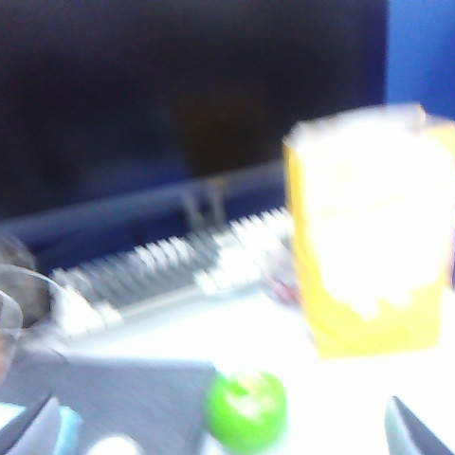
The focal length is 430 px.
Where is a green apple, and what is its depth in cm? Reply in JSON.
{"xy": [245, 403], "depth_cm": 39.0}
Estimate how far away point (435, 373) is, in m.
0.491
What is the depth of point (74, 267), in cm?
66.7
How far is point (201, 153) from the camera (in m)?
0.608
